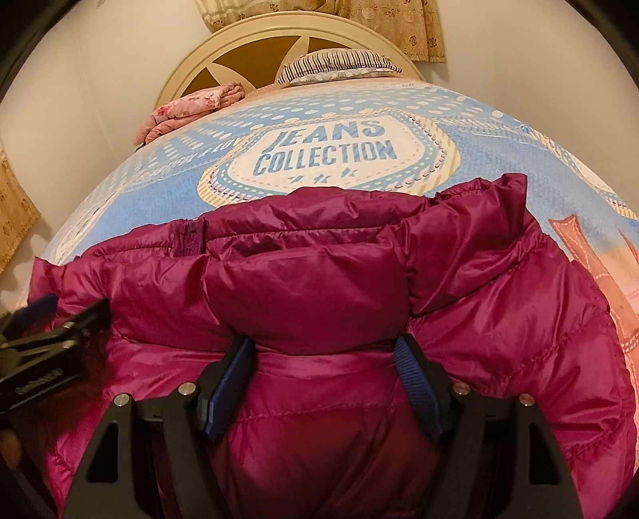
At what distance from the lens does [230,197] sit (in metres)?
0.245

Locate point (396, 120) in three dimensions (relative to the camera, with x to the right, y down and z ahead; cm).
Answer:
(11.8, -24.5, 32.2)

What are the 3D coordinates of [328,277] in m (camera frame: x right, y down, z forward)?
(0.002, 0.001, 0.087)

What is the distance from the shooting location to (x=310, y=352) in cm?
9.9

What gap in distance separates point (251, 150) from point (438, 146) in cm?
26.2

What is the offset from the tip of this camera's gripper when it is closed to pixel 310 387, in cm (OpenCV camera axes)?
(-0.6, 0.8, -4.0)

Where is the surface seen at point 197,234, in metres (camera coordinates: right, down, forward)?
(-0.065, -0.021, 0.115)

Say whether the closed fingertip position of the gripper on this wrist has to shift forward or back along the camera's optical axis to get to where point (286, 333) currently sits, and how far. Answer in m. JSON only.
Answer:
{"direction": "back", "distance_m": 0.034}

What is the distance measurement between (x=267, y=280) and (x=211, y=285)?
0.025 meters

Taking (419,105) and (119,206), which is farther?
(419,105)

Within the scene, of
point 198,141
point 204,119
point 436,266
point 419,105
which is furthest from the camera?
point 204,119

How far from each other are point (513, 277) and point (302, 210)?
110 mm

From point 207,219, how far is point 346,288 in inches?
3.25

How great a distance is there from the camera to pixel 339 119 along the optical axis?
0.362m

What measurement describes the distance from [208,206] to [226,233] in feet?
0.526

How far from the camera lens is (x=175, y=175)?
343 millimetres

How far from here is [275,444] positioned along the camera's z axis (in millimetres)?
68

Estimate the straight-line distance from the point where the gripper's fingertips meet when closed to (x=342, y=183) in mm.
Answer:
156

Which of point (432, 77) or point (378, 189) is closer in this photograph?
point (378, 189)

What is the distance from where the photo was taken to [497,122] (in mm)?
321

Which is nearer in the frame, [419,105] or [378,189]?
[378,189]

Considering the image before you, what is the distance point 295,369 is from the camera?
9.5 cm

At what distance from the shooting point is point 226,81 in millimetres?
1086

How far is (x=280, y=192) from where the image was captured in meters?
0.232

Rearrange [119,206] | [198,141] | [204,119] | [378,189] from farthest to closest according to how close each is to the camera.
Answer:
[204,119] → [198,141] → [119,206] → [378,189]

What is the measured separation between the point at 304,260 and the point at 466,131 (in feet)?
1.202

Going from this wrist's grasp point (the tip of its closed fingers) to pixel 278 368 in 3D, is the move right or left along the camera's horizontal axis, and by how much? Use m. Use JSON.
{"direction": "left", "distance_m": 0.019}
